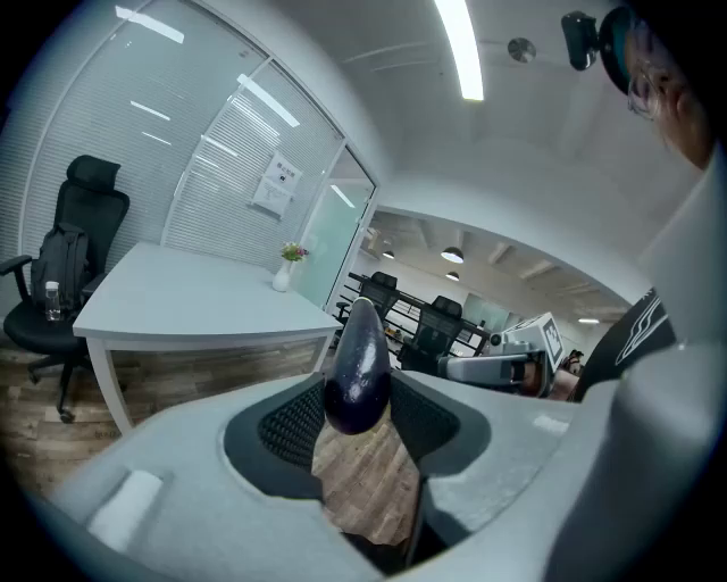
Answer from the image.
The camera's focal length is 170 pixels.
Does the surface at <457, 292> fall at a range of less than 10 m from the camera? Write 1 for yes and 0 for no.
1

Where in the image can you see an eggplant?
<357, 370>

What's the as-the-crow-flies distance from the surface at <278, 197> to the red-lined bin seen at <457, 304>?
Not in this picture.

